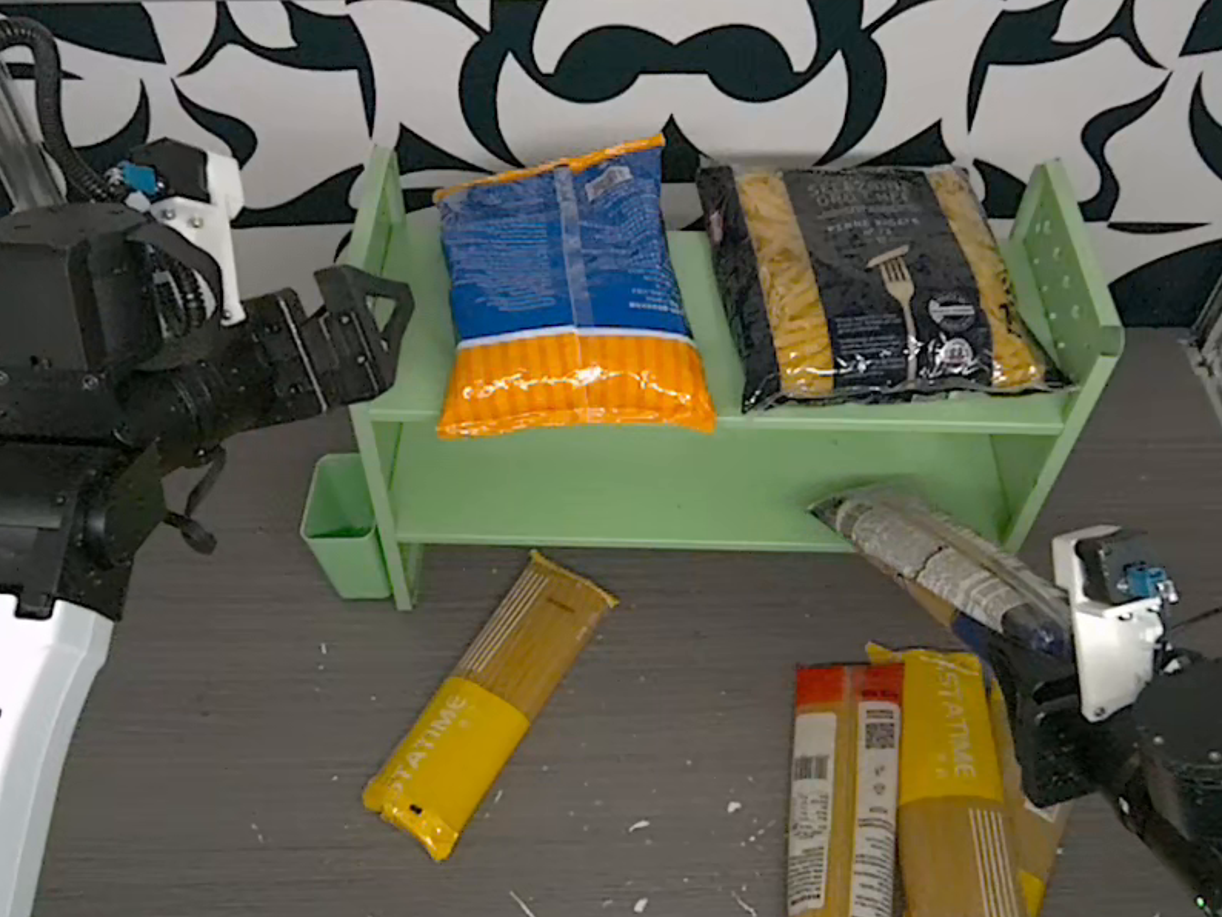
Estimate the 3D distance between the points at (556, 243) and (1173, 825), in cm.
53.3
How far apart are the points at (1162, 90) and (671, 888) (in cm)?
82.4
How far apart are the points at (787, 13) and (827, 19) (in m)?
0.04
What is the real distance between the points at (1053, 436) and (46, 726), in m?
0.65
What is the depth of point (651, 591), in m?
1.04
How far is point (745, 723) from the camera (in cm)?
94.7
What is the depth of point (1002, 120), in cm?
108.0
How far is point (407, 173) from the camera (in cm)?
110.9
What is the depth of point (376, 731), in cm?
94.7
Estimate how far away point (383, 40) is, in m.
1.01
